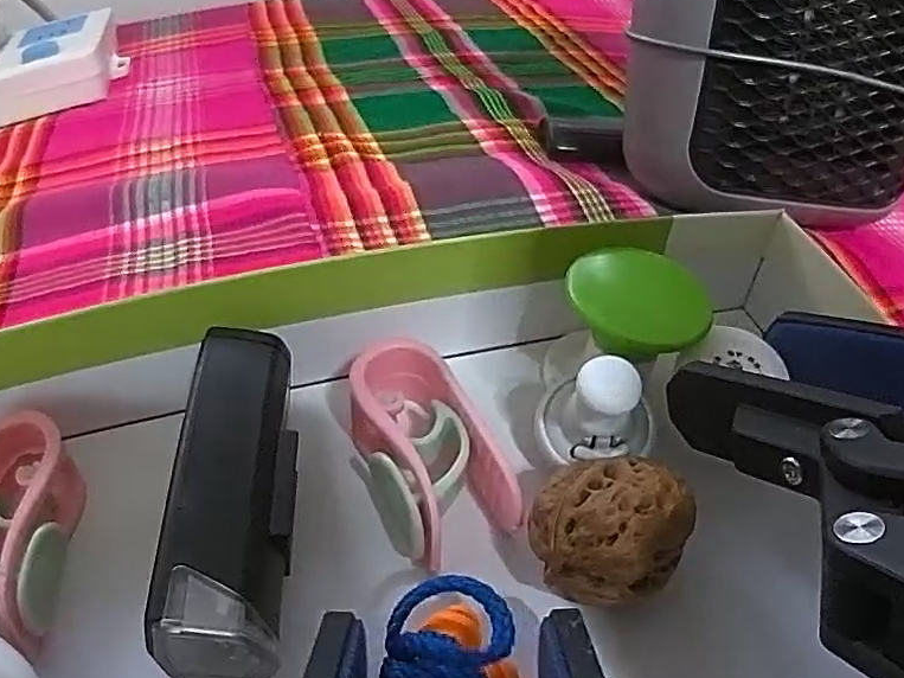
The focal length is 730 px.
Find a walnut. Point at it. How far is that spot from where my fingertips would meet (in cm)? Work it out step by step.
Where the fingertips would meet: pixel (448, 637), depth ≈ 13.1 cm
Walnut: pixel (611, 526), depth ≈ 12.0 cm
Forward = object depth - fingertip depth = 12.0 - 13.1 = -1.1 cm
Right of the fingertips ≈ 2.7 cm
Down from the fingertips ≈ -2.1 cm
Total distance = sqrt(forward^2 + right^2 + down^2) = sqrt((-1.1)^2 + 2.7^2 + (-2.1)^2) = 3.6 cm
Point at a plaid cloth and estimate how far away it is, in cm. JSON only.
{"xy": [275, 130], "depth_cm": 25.3}
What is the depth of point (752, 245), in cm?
17.9
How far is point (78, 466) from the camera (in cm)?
14.8
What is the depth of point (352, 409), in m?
0.148
